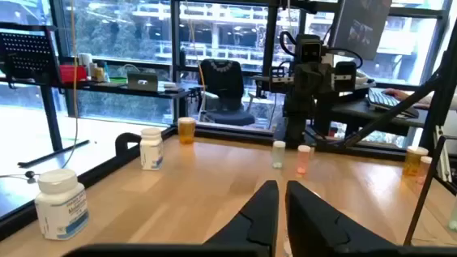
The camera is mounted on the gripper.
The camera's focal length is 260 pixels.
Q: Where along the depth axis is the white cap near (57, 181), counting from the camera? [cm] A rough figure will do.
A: The depth is 32 cm.
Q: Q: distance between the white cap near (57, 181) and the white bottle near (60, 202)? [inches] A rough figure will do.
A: Roughly 1 in.
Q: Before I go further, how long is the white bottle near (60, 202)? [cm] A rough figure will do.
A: Best guess, 9 cm.
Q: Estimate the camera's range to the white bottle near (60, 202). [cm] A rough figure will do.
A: Maybe 32 cm.
